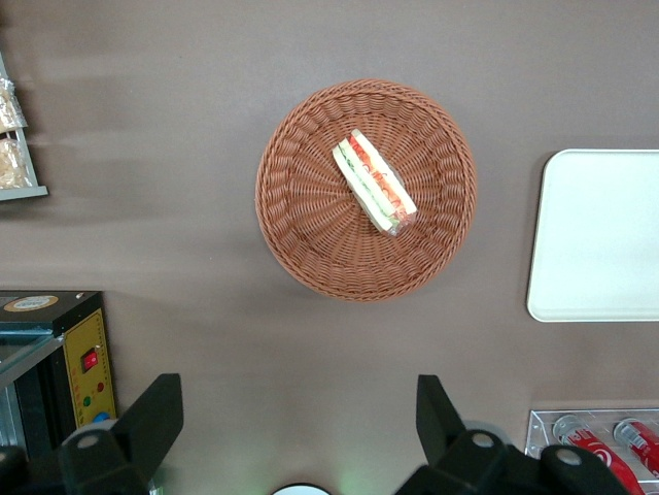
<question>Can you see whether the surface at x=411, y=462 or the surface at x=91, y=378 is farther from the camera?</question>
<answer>The surface at x=411, y=462.</answer>
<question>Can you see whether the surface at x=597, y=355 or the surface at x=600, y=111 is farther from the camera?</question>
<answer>The surface at x=597, y=355.</answer>
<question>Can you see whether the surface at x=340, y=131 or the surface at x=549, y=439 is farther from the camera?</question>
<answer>The surface at x=549, y=439.</answer>
